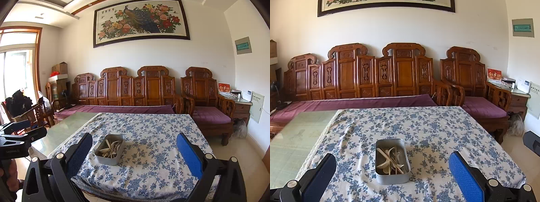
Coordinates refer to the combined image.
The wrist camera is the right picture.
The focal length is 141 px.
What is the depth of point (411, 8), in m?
1.370
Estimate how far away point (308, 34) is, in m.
1.441
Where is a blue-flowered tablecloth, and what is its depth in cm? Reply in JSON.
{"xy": [439, 132], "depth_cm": 74.2}
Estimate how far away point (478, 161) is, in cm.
51.6
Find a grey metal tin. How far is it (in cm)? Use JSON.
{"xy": [392, 177], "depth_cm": 43.3}
